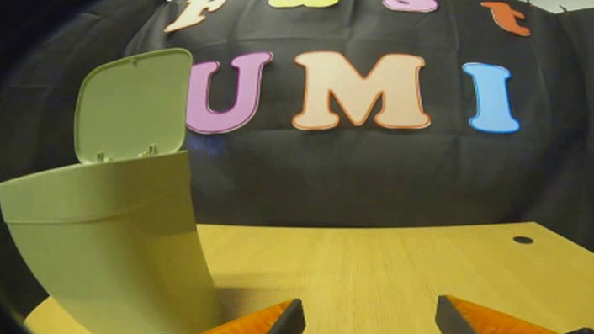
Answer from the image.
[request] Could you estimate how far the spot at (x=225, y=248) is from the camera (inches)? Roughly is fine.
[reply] 24 inches
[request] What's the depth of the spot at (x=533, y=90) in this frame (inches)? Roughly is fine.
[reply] 21 inches
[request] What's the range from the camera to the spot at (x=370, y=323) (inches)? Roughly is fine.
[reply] 12 inches
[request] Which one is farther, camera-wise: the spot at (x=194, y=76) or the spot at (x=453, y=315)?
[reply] the spot at (x=194, y=76)
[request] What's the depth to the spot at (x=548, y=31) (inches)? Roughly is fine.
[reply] 20 inches
